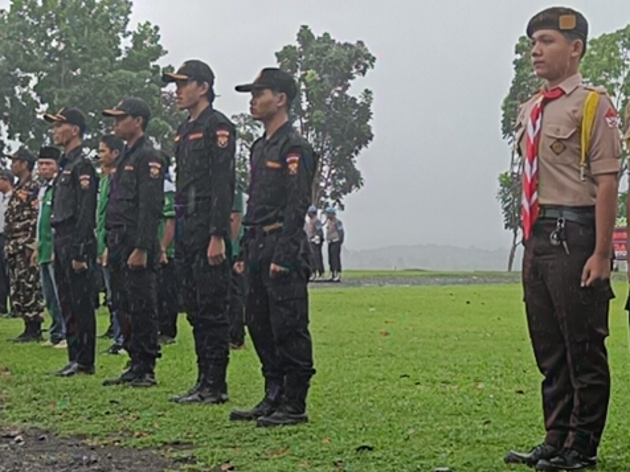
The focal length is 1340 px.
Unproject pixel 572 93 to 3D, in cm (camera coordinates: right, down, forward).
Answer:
(123, -68, 648)

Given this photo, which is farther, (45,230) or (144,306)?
(45,230)

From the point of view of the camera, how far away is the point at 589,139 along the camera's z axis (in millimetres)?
6301

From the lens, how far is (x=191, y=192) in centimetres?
934

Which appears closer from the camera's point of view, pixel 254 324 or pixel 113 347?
pixel 254 324

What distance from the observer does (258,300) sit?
8188 mm

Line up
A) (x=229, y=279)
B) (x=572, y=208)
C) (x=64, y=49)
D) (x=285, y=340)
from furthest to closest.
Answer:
(x=64, y=49) → (x=229, y=279) → (x=285, y=340) → (x=572, y=208)

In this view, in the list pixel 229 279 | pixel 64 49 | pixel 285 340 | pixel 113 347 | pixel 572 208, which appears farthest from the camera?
pixel 64 49

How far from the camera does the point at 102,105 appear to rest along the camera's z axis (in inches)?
2180

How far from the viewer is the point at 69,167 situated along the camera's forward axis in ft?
37.8

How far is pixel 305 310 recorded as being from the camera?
8129mm

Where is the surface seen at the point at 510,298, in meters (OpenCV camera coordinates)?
(3.63, 1.16, 24.97)

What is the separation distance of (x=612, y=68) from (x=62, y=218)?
3920 cm

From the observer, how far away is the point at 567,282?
20.8 ft

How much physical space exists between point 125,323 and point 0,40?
49.0 m

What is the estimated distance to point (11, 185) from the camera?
17386 mm

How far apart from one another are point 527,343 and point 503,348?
0.57 metres

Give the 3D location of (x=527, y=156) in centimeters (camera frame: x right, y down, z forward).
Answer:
(103, -38, 655)

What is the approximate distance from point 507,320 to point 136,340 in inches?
333

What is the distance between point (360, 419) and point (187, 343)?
20.2 feet

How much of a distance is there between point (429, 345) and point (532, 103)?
279 inches

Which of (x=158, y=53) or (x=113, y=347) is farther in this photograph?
(x=158, y=53)

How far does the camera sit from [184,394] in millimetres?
9159
